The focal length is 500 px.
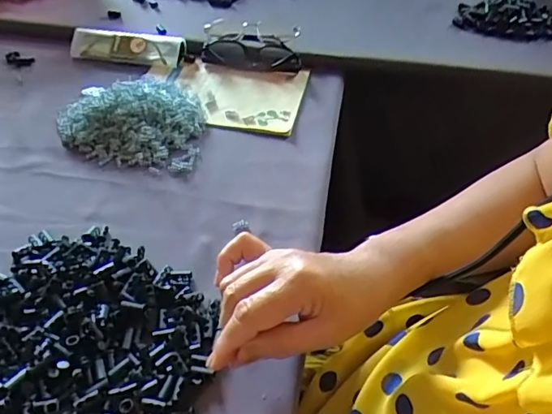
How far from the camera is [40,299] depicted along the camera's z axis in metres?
0.41

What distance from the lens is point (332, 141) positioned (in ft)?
1.90

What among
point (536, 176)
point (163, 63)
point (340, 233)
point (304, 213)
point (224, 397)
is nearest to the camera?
point (224, 397)

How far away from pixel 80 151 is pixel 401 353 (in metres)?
0.40

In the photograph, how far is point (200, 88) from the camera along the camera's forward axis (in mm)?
646

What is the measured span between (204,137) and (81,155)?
13.6 cm

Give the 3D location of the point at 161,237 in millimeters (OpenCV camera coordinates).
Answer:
(-107, 29, 474)

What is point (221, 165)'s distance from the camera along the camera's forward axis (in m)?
0.55

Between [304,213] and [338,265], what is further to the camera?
[304,213]

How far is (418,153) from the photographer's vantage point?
0.77 m

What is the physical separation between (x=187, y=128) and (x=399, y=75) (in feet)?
1.02

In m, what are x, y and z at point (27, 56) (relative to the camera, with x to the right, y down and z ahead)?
(-0.350, -0.212, 0.708)

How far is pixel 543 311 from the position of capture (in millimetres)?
253

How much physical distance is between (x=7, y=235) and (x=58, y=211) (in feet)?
0.16

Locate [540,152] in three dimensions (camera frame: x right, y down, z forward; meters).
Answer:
(0.240, -0.050, 0.456)

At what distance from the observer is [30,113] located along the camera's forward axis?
0.62 m

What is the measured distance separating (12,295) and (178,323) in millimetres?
136

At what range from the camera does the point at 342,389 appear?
424mm

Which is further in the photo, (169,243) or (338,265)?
(169,243)

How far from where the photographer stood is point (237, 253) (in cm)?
38.3

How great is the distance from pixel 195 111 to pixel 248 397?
0.36m

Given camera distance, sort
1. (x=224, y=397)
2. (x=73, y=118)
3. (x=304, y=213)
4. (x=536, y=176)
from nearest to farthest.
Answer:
(x=224, y=397) → (x=536, y=176) → (x=304, y=213) → (x=73, y=118)

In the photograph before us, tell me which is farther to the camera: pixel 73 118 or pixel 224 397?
pixel 73 118
